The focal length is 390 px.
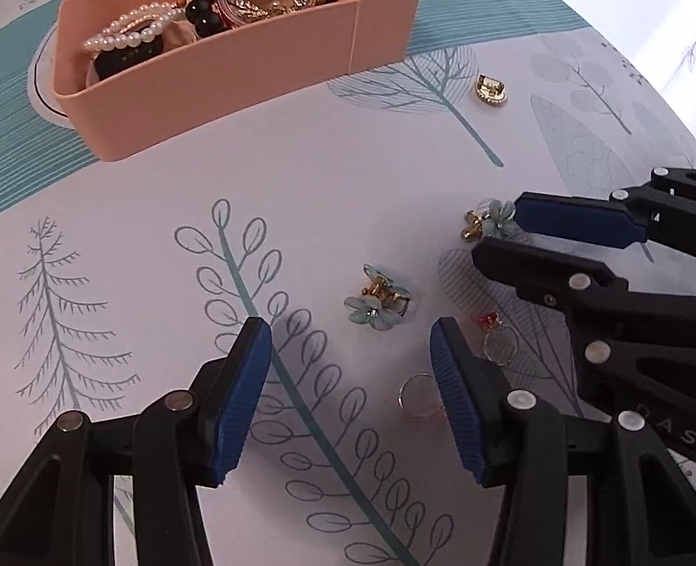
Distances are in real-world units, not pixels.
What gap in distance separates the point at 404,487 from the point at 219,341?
0.282 feet

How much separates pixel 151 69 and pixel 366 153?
0.333ft

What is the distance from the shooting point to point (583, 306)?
0.317 ft

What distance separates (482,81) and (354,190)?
10.3cm

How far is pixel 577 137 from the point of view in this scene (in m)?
0.187

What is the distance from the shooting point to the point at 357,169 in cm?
16.5

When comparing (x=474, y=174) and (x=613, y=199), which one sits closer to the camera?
(x=613, y=199)

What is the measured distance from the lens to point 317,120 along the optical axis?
17.2 cm

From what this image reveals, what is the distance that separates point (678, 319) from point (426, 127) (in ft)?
0.470

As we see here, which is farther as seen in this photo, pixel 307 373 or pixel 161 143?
pixel 161 143

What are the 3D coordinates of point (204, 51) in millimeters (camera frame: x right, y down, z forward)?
(-59, -91, 128)

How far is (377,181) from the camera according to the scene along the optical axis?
0.539ft

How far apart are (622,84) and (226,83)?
28.1cm

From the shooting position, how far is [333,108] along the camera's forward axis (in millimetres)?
176

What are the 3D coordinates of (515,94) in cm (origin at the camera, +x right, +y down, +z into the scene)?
(9.9, -10.7, 19.3)

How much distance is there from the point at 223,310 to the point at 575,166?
190mm

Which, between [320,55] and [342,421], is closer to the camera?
[342,421]

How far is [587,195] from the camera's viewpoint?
6.86 inches

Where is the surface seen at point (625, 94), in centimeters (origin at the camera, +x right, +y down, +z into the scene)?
(21.1, -13.1, 21.1)

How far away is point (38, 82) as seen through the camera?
0.168 m

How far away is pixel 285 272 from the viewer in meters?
0.148
